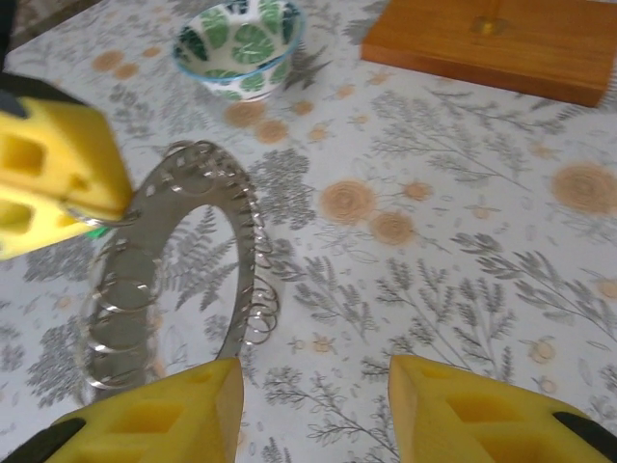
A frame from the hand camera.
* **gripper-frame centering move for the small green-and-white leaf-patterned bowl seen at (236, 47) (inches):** left by 3.0, up by 3.1
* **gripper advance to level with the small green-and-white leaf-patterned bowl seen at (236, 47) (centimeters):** 36.1
